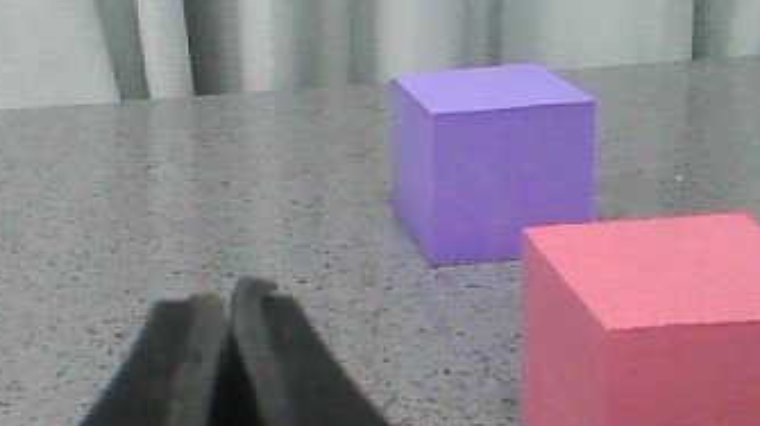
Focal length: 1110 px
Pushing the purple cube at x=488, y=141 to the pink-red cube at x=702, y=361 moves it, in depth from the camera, closer
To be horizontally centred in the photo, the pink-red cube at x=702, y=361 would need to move left.
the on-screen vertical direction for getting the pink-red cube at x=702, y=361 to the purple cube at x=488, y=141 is up
